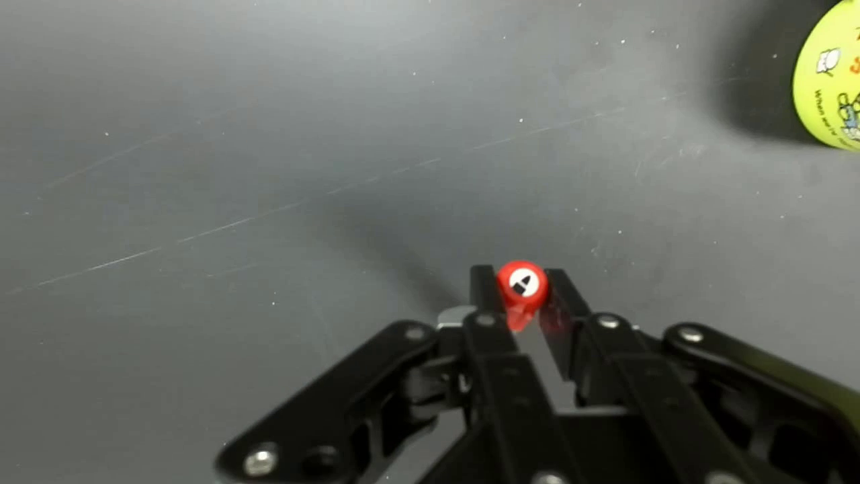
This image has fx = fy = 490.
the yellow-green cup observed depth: 24.1cm
